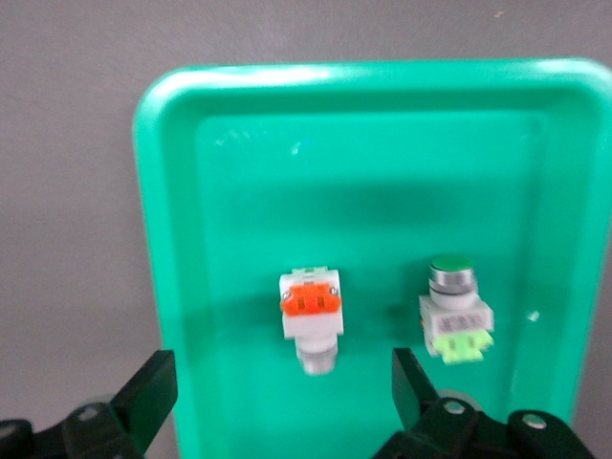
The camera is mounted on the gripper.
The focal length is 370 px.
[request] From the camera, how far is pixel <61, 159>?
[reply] ~0.230 m.
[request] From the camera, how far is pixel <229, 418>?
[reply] ~0.276 m.
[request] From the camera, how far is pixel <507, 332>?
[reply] ~0.258 m.
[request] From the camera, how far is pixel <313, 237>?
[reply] ~0.241 m.
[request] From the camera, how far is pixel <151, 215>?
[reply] ~0.208 m.
